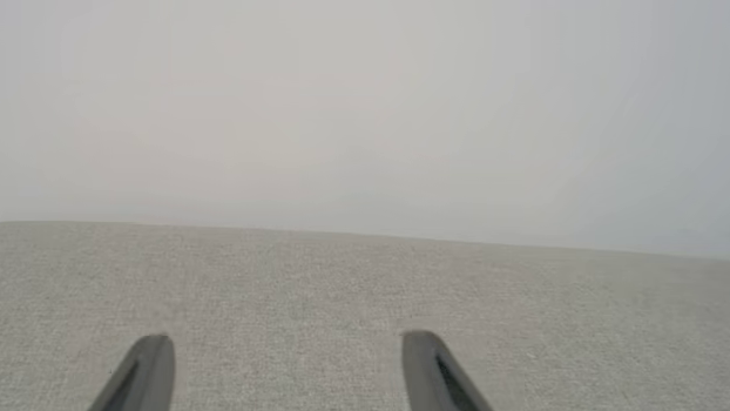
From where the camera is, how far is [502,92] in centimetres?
61.1

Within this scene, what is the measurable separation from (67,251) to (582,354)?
0.34 metres

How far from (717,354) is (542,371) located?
0.389 ft

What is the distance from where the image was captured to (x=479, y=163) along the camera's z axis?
64.3 cm

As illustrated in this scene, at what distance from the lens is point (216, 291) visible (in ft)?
1.16

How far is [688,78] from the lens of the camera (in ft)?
2.11

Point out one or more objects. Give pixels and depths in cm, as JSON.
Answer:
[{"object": "white wall", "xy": [301, 24], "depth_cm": 54.5}]

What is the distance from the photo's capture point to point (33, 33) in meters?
0.51

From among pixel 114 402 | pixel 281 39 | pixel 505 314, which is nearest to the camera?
pixel 114 402

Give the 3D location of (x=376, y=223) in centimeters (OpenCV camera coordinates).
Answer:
(1.0, 2.1, 64.7)

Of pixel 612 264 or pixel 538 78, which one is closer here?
pixel 612 264

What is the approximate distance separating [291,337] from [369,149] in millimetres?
325

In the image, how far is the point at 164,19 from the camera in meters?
0.52

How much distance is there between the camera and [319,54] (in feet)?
1.84

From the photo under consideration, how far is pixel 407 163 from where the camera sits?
0.63 metres

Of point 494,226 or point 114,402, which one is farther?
point 494,226

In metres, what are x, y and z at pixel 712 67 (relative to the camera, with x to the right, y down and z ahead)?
(0.354, -0.140, 0.643)

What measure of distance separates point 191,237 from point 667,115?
20.47 inches
